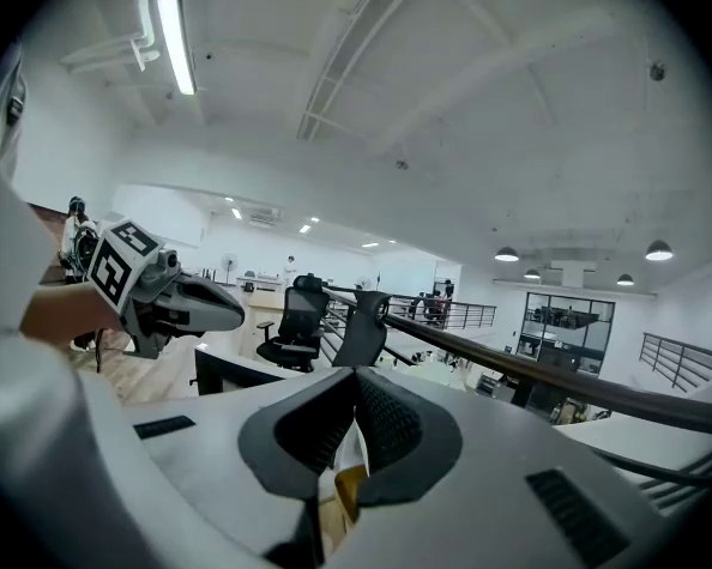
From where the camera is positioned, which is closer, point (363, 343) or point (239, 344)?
point (363, 343)

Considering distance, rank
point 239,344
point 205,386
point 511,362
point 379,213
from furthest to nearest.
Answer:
1. point 379,213
2. point 239,344
3. point 511,362
4. point 205,386

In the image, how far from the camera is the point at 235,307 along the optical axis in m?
0.21

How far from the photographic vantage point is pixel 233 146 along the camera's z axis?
2.15m

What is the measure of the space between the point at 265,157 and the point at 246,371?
3.32 meters

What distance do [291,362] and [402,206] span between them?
345.5cm

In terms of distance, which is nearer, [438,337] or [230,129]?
[438,337]

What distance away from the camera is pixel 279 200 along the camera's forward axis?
2675 millimetres

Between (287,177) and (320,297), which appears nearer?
(320,297)

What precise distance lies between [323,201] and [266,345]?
247.9 centimetres

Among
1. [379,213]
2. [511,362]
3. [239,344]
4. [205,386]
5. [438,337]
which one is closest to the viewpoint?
[205,386]

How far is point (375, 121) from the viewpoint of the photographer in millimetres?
2176

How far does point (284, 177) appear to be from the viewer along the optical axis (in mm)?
2625

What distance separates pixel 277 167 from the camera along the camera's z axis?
2531 millimetres

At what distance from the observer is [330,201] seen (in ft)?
9.97

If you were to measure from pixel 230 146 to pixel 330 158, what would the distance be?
66.90 inches

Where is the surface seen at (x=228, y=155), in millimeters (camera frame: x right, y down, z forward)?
(-2040, -2060, 2159)

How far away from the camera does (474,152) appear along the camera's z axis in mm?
2227

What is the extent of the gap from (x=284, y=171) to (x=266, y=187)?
1.319ft

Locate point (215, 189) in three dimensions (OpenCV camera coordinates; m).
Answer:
(-2.171, -1.451, 2.183)

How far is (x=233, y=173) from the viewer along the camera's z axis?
226.1cm

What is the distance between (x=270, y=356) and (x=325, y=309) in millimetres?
727

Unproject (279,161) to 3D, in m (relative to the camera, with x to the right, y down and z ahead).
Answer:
(-1.258, -2.038, 2.519)
